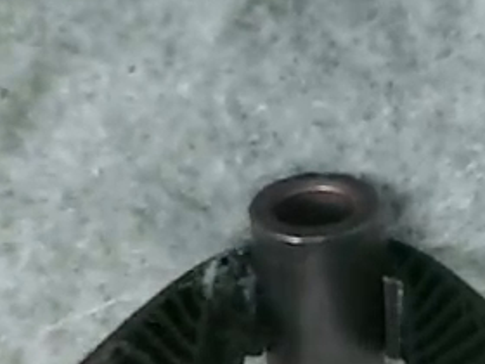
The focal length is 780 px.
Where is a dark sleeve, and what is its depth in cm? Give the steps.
Pixel: (317, 314)
Opposite edges: (266, 303), (385, 298)
Apparent size = √((385 − 266)² + (303 − 298)²) = 119 px
Physical size ≈ 1.7 cm
Distance = focal length × physical size ÷ apparent size = 780 × 1.7 ÷ 119 = 11.1 cm
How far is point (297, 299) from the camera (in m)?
0.106
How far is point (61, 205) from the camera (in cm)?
11.3
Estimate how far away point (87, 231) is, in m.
0.115
